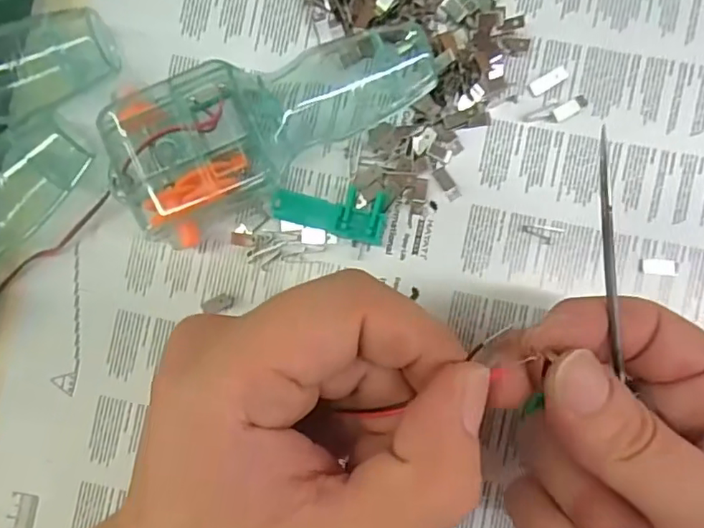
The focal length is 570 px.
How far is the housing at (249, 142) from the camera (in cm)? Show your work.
Edges: (111, 190), (430, 45)
True size ≈ 13.4 cm
Size in pixels = √((430 − 111)² + (190 − 45)²) = 350 px
Depth = focal length × true size / size in pixels = 570 × 13.4 / 350 = 21.8 cm
